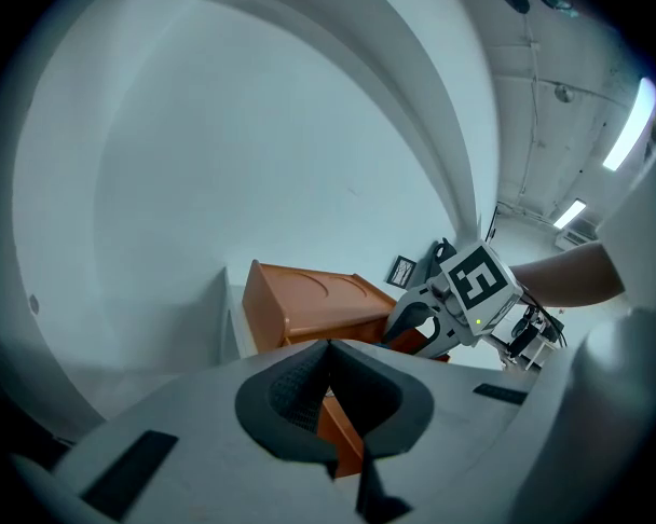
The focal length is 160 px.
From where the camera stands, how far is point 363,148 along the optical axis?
449 millimetres

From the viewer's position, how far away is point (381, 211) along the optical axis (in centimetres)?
61.7

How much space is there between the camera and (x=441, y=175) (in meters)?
0.812

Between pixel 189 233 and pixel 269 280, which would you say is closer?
pixel 269 280

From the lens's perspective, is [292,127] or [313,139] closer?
[292,127]

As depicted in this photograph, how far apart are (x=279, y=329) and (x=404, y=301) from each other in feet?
0.636

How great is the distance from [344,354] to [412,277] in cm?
119.7

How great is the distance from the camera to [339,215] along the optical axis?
0.506 metres

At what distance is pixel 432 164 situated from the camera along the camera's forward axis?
70.9cm

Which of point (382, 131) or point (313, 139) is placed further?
point (382, 131)

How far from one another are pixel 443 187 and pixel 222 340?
4.517 ft

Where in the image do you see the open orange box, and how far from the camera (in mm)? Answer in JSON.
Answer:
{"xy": [304, 305], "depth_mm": 205}

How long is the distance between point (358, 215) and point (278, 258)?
30.9cm

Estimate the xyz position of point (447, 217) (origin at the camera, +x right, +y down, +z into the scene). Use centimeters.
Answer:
(94.9, -35.8, 110.6)

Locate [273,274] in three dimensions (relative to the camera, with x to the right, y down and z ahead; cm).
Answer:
(-8.4, 1.9, 24.3)

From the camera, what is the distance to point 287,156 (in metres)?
0.345

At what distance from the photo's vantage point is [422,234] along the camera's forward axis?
3.056ft

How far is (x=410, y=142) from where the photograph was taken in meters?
0.557
